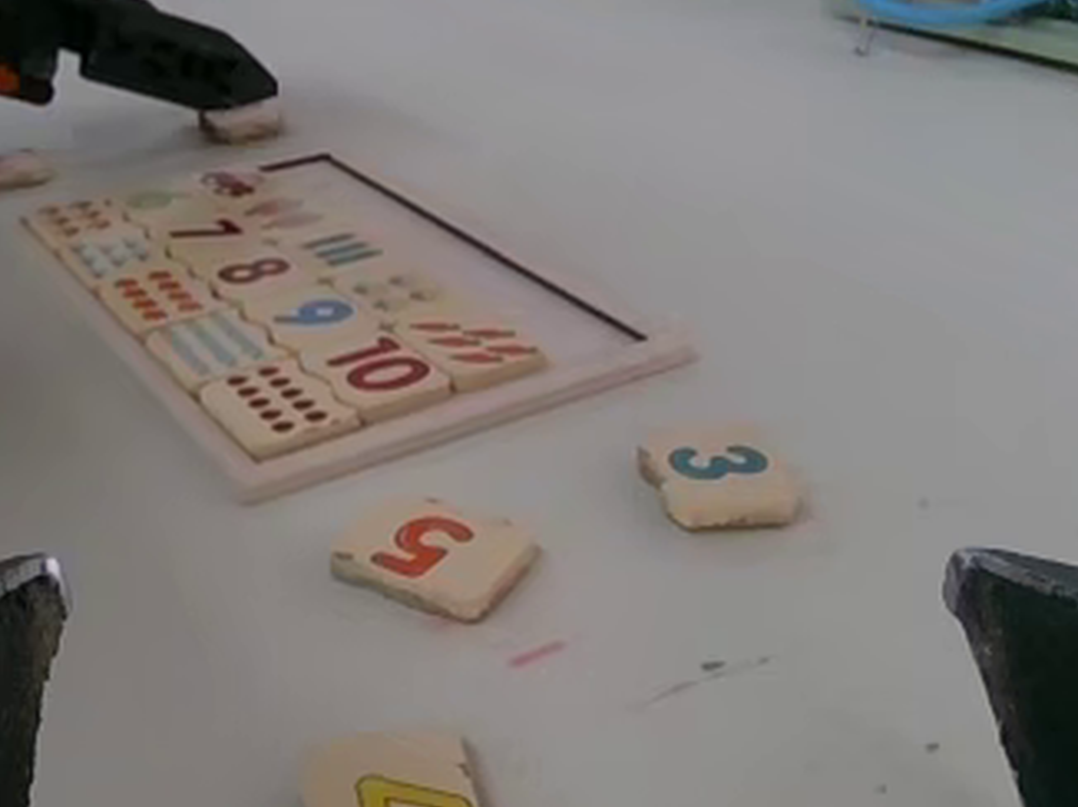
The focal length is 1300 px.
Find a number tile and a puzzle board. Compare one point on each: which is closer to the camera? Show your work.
Number tile: pixel (719, 477), depth: about 27.1 cm
Puzzle board: pixel (305, 312), depth: about 34.9 cm
Comparison: 27.1 < 34.9
Answer: number tile
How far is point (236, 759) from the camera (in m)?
0.21
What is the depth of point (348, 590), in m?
0.25
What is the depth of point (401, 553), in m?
0.25
